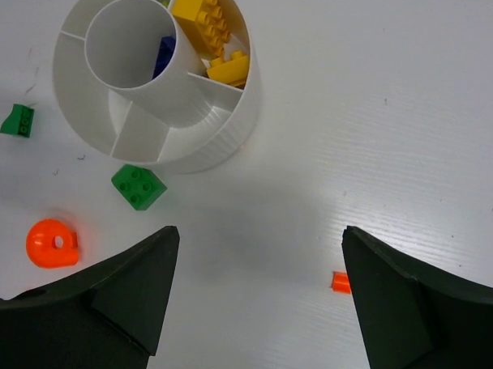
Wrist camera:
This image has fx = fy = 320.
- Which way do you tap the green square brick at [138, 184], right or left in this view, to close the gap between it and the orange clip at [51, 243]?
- Left.
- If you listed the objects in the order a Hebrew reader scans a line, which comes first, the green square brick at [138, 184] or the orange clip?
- The green square brick.
